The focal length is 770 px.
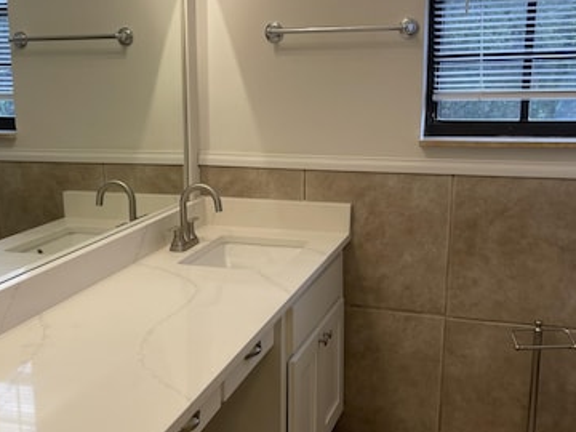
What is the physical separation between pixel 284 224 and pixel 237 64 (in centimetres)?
61

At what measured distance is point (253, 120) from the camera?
2865 millimetres

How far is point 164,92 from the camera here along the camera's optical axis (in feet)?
8.84

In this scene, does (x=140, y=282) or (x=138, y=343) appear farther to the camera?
(x=140, y=282)

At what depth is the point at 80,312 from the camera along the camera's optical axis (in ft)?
6.45

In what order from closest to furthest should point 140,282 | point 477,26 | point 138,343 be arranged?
point 138,343 < point 140,282 < point 477,26

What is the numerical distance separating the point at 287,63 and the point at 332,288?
32.1 inches

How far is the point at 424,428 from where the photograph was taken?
9.61 ft

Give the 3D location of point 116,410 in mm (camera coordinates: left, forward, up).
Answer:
(312, 1375, -354)

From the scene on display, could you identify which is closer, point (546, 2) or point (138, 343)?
point (138, 343)

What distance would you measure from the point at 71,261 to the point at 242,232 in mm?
888

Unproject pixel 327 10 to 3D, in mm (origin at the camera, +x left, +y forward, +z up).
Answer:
(-131, 2723, 709)

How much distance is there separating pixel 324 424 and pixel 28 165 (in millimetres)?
1365

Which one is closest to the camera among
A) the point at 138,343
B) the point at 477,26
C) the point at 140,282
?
the point at 138,343

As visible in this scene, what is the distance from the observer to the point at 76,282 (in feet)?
6.97

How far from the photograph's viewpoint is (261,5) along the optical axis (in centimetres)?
278

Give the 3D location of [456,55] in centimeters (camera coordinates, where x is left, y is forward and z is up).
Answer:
(-56, 270, 54)

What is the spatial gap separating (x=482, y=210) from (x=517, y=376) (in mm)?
609

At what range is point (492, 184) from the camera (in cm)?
270

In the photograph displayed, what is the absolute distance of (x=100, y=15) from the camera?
231cm

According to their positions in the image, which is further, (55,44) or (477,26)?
(477,26)

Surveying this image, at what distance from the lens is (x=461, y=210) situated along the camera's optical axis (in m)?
2.74

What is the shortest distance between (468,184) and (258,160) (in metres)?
0.75
